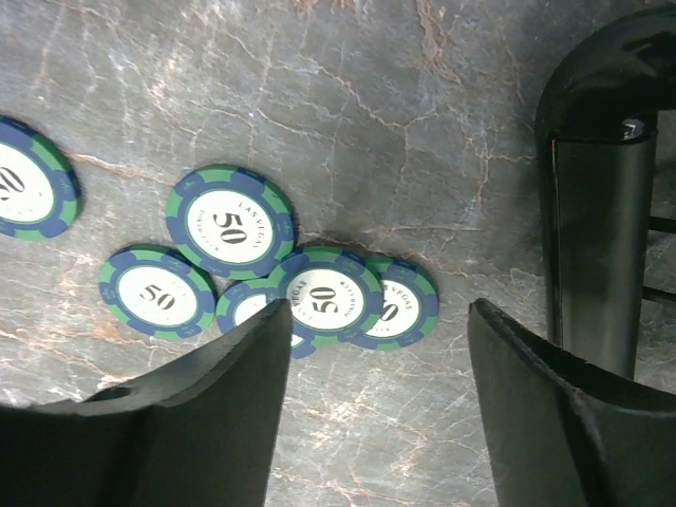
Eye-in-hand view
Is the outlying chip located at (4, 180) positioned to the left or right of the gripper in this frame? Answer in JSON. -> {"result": "left"}
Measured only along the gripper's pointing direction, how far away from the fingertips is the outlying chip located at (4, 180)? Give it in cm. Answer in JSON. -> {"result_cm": 2.1}
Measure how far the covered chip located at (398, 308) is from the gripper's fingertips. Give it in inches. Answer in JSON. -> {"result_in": 0.5}
